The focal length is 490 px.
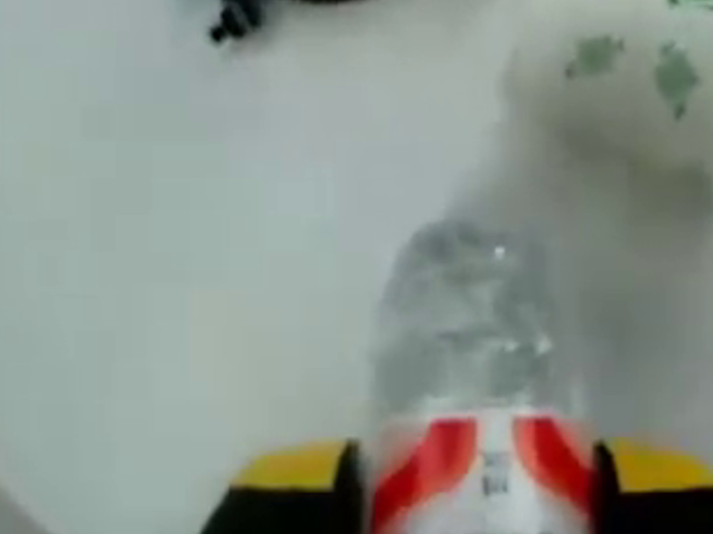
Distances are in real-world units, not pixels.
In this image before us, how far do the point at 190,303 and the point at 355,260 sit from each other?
7.5cm

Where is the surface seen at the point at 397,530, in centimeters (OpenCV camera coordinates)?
(0.5, 5.0, 8.4)

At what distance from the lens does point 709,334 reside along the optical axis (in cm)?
15.7

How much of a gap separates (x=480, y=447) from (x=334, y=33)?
0.433ft

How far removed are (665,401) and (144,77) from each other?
24.7 centimetres

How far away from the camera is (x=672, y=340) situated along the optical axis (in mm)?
161

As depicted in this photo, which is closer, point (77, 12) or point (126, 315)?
point (77, 12)

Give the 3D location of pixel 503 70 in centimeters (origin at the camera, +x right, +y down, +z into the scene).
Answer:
(4.5, -6.3, 14.4)

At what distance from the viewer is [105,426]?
0.24 metres

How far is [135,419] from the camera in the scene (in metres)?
0.23

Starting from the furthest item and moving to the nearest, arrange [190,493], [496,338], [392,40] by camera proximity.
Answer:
1. [190,493]
2. [392,40]
3. [496,338]

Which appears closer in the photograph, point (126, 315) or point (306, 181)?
point (306, 181)

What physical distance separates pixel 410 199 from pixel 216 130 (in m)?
0.07

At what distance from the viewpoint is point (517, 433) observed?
0.09 metres

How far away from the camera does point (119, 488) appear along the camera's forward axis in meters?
0.26

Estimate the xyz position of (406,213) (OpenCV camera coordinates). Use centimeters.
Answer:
(1.7, -1.8, 16.6)

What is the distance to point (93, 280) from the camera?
0.676 ft

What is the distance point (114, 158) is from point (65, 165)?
0.03m

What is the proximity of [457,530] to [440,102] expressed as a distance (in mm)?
125

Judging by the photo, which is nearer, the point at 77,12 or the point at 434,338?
the point at 434,338

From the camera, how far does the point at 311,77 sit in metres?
0.16

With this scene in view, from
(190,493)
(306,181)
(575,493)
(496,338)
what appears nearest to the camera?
(575,493)

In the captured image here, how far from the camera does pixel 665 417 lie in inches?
6.80
